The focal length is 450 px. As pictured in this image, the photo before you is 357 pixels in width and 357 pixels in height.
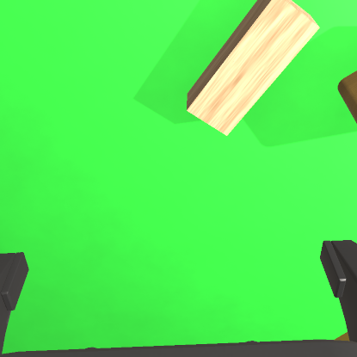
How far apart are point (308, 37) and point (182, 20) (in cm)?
11.5

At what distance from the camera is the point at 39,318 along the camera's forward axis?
0.671 m

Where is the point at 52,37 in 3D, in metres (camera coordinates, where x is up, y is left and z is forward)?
(0.133, 0.120, 0.425)

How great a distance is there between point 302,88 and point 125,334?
17.92 inches

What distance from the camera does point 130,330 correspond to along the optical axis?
68.2 centimetres

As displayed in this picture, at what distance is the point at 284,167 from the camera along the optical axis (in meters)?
0.503

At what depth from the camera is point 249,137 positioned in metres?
0.482

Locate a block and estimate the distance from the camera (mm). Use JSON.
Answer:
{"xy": [250, 60], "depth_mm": 393}

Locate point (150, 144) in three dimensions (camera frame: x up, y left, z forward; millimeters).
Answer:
(37, 30, 491)

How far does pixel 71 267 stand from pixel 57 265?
0.056 ft

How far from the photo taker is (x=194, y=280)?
2.014 ft

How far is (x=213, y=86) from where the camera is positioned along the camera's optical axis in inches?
16.08

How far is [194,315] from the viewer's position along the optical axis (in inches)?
25.88

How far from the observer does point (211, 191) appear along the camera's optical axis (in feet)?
1.724
